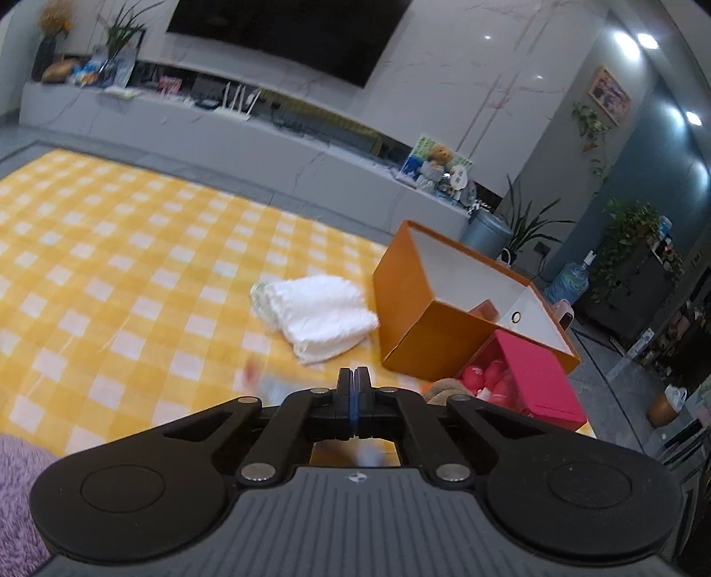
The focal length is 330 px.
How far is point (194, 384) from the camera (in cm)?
26.5
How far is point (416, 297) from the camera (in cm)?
37.5
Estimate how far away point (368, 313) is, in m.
0.412
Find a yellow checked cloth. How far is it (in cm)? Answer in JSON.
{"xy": [111, 266], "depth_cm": 30.9}
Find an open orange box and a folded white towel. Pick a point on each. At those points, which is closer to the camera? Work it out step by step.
Open orange box: at (449, 306), depth ~ 34.0 cm
Folded white towel: at (317, 313), depth ~ 37.7 cm
Comparison: 34.0 < 37.7
Closer: open orange box
